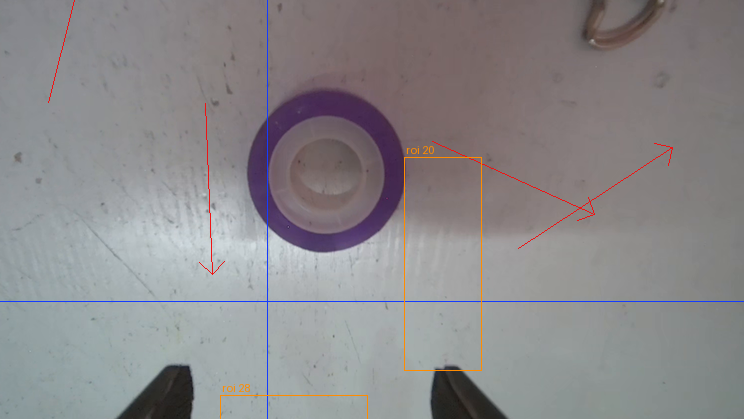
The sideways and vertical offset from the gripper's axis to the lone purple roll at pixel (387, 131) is 2.1 cm right and 5.6 cm up.
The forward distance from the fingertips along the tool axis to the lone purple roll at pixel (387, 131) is 4.7 cm.
